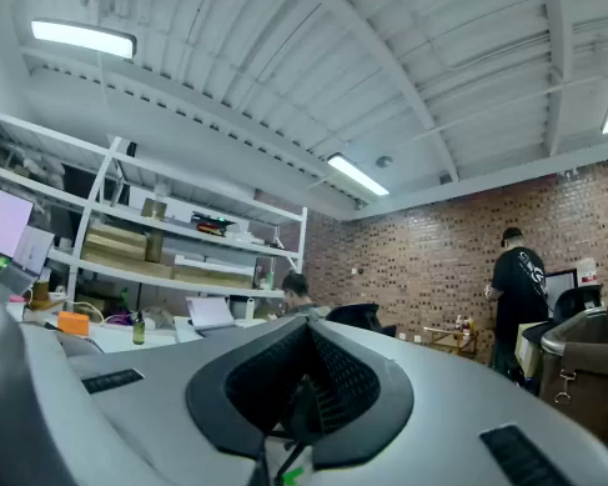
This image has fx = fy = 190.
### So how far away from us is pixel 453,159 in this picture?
Pixel 453,159 sits about 2.638 m away.

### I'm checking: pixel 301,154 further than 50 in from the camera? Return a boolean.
true

